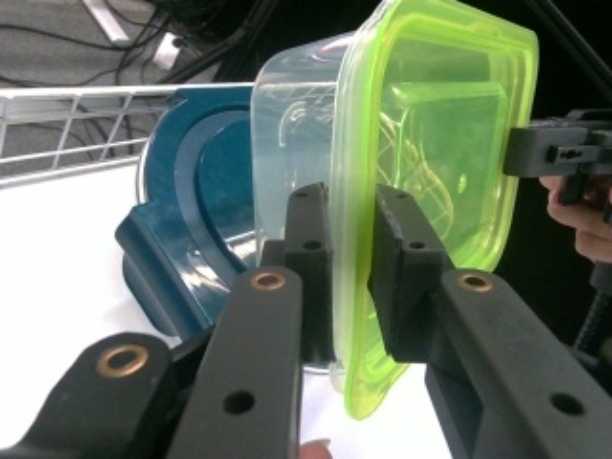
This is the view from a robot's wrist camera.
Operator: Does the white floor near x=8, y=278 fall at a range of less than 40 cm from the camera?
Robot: Yes
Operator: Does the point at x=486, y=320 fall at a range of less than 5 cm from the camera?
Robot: No
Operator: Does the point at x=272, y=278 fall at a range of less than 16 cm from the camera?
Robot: Yes
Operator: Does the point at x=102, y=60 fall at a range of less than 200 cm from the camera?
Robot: Yes
